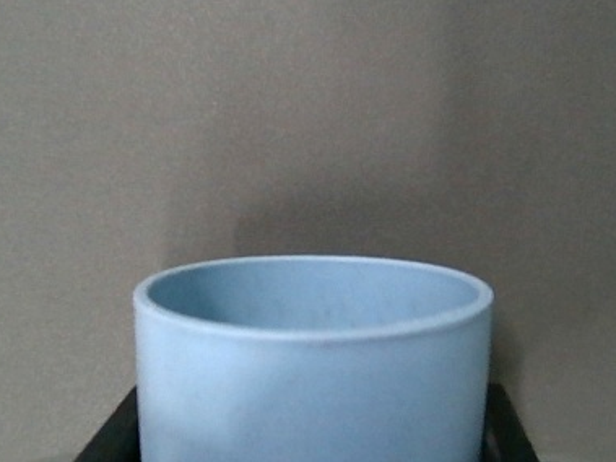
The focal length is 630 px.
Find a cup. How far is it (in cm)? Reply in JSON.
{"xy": [312, 387], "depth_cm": 10.7}
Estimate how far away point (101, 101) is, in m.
0.181
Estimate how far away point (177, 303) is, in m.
0.150
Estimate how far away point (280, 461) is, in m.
0.109
